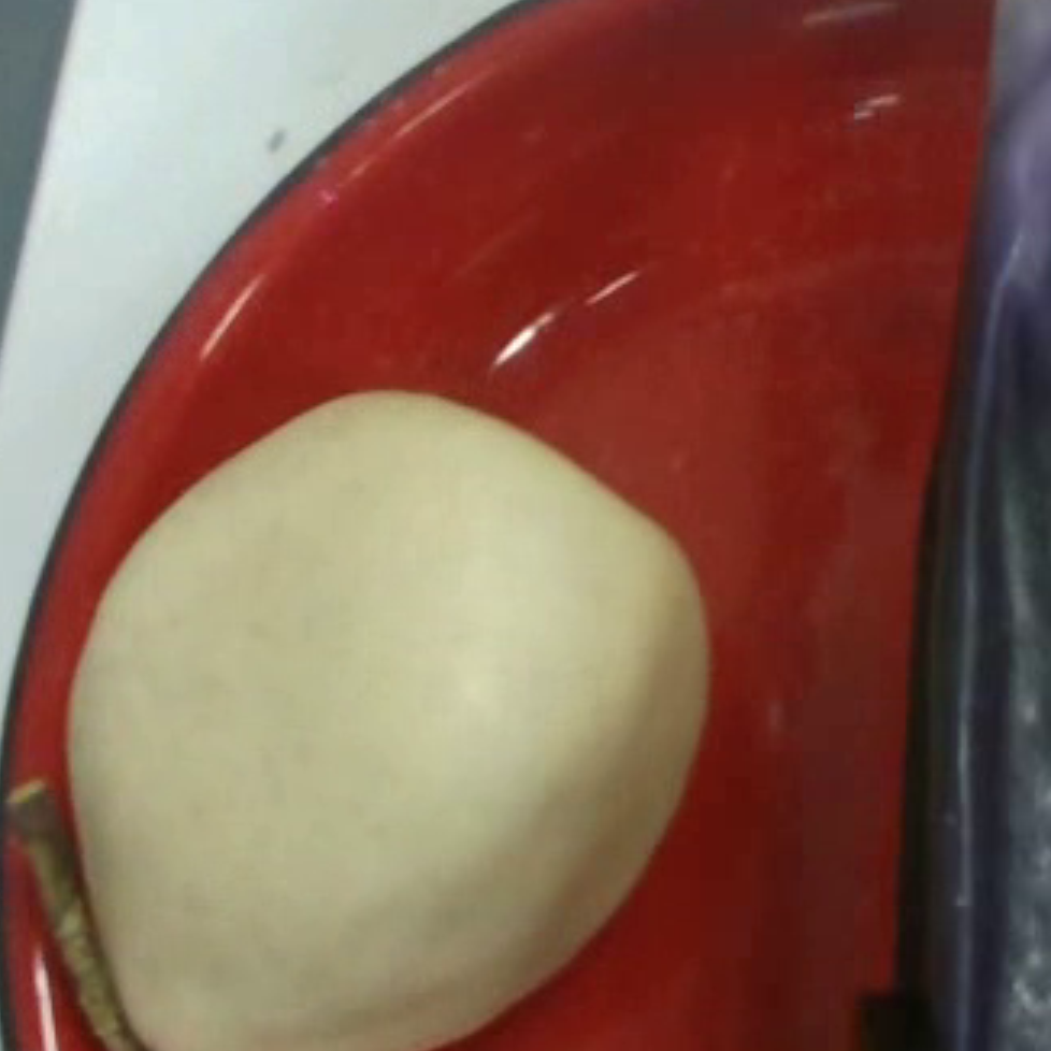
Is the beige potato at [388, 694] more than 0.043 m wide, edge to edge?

Yes.

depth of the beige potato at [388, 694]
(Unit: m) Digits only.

0.218

